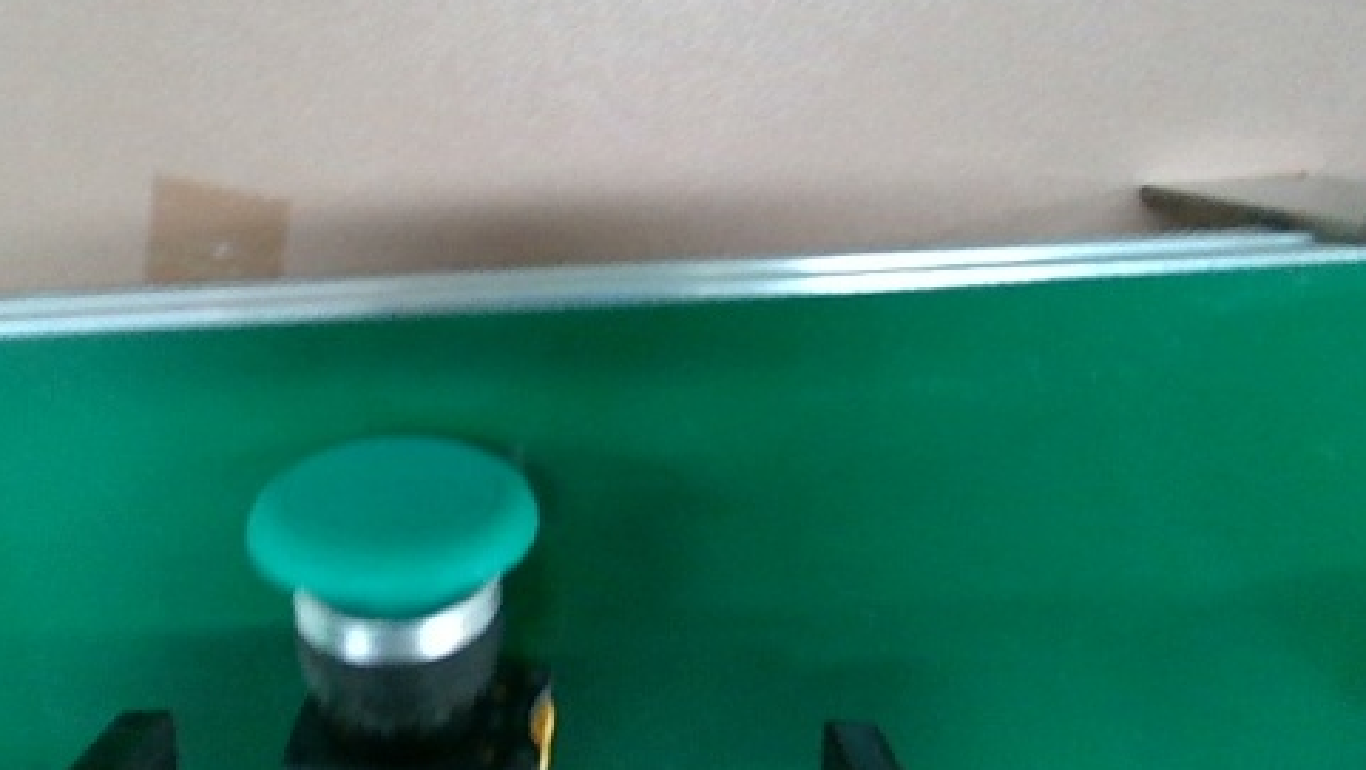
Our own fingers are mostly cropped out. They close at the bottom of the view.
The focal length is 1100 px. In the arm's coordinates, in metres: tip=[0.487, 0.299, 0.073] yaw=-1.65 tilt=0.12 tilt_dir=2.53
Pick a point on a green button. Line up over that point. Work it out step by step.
Green button: at (396, 717)
Going straight down, the gripper lands at: (508, 748)
Error right in the picture ~ -0.014 m
Error up in the picture ~ 0.012 m
Picture right, in the arm's axes = (cos(yaw), sin(yaw)) = (cos(-1.65), sin(-1.65)) = (-0.079, -0.997)
Picture up, in the arm's axes = (-sin(yaw), cos(yaw)) = (0.997, -0.079)
Move = error right * picture right + error up * picture up = -0.014 * (-0.079, -0.997) + 0.012 * (0.997, -0.079) = (0.013, 0.013) m
New position = tip + move = (0.487, 0.299) + (0.013, 0.013) = (0.500, 0.312) m
Length of the move = sqrt(0.013**2 + 0.013**2) = 0.018 m
Already lined up (within 0.02 m)? 0.018 < 0.02, so yes
